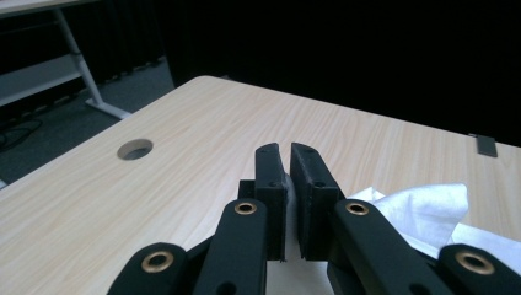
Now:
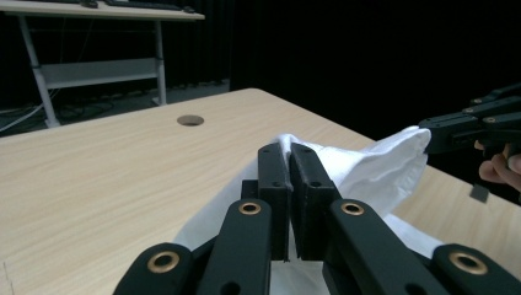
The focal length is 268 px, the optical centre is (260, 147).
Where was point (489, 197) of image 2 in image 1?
[497, 148]
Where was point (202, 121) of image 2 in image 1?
[150, 145]
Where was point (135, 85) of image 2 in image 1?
[59, 91]
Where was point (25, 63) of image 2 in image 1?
out of view
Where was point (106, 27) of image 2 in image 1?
out of view
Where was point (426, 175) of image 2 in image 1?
[427, 138]
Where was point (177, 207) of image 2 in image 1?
out of view
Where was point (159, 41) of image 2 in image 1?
[67, 33]
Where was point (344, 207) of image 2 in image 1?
on the gripper
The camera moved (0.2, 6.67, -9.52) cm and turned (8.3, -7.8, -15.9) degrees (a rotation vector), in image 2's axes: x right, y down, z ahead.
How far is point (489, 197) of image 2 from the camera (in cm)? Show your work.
Same point in image 1: (497, 148)
Lens distortion: small
With the camera's turn undone = (497, 148) rotated by (-8.3, 7.8, 15.9) degrees = (563, 273)
Disparity in y = 273 − 197 = 76 px
Pixels from centre = 273 − 147 = 126 px
Depth = (focal length × move down − pixels from centre × move ahead) ÷ disparity = (268 × 6.67 − 126 × (-9.52)) ÷ 76 = (1787.56 − (-1199.52)) ÷ 76 = 2987.08 ÷ 76 = 39.3 cm
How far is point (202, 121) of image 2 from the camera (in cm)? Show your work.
Same point in image 1: (150, 145)
Lens distortion: small
With the camera's turn undone = (150, 145) rotated by (-8.3, 7.8, 15.9) degrees = (189, 159)
Disparity in y = 159 − 121 = 38 px
Pixels from centre = 159 − 147 = 12 px
Depth = (focal length × move down − pixels from centre × move ahead) ÷ disparity = (268 × 6.67 − 12 × (-9.52)) ÷ 38 = (1787.56 − (-114.24)) ÷ 38 = 1901.8 ÷ 38 = 50.0 cm
